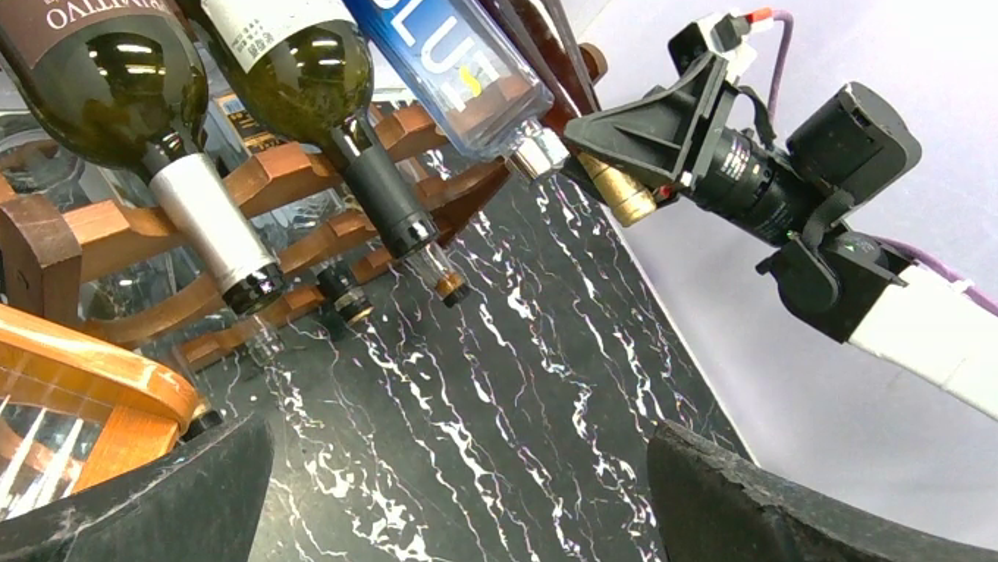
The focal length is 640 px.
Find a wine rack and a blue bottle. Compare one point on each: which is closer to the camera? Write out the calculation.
Wine rack: pixel (71, 247), depth ≈ 23.5 cm
Blue bottle: pixel (451, 55), depth ≈ 35.4 cm
Compare the depths: 23.5 < 35.4
Closer to the camera: wine rack
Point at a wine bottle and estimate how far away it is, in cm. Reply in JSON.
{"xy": [551, 52], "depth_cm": 43.6}
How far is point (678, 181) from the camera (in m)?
0.431
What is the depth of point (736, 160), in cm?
44.9
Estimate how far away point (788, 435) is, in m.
0.830
